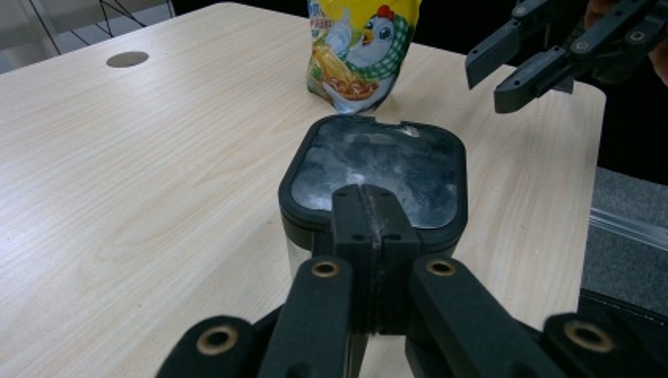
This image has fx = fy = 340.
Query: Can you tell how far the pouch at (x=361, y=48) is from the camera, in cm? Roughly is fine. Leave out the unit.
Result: 29
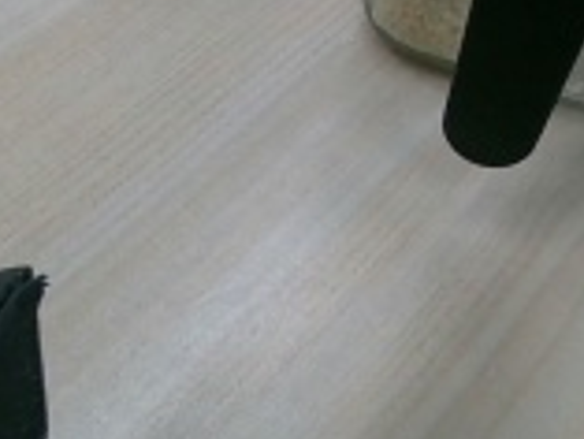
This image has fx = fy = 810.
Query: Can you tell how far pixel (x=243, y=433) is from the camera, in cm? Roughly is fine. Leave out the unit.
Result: 12
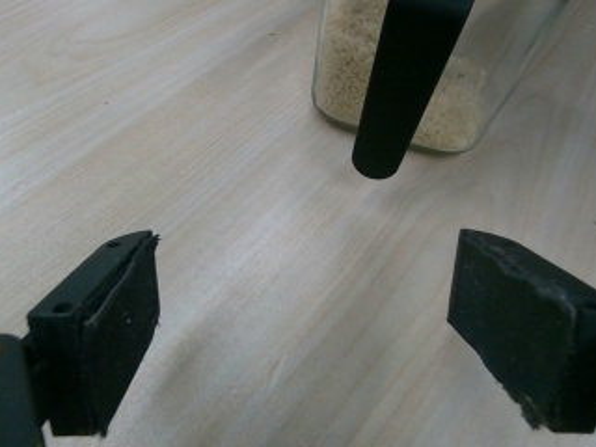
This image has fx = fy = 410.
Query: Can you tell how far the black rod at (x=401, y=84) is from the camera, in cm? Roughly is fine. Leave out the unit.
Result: 11
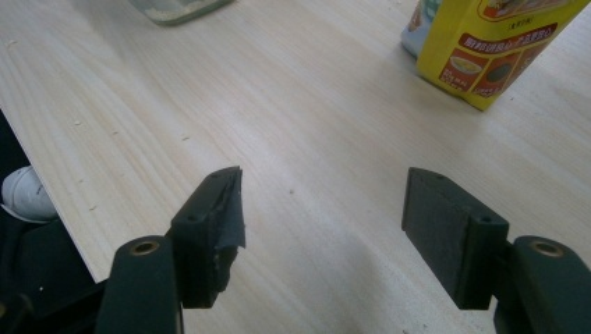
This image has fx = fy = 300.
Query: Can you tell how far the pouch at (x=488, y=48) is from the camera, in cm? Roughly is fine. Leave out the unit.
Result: 14
